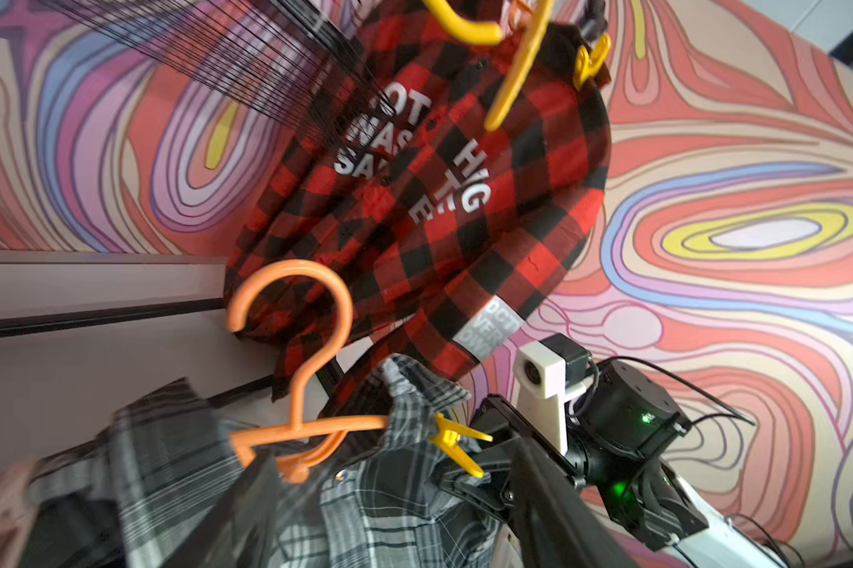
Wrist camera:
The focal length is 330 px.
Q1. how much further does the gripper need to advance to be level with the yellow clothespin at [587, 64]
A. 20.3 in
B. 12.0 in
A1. B

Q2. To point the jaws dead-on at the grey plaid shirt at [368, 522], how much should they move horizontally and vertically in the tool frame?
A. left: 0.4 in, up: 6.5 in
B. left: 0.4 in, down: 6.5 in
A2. B

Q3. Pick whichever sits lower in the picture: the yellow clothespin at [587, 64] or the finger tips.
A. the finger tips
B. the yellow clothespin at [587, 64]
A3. A

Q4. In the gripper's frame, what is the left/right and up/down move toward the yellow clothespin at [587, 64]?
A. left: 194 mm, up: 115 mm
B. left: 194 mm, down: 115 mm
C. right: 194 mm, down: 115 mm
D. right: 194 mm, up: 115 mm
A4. D

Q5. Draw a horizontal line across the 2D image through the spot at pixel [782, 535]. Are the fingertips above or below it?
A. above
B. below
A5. A

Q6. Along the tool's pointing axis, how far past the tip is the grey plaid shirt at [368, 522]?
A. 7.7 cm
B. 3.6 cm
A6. A

